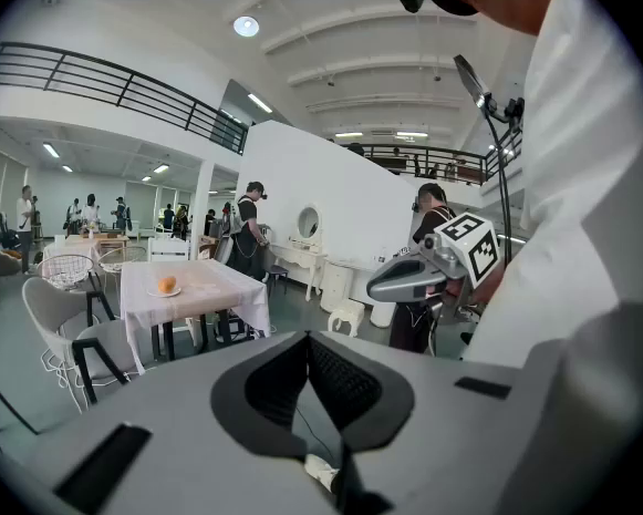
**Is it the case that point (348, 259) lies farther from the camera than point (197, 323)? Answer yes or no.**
Yes

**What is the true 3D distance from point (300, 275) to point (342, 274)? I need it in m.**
1.20

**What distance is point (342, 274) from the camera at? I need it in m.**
2.26

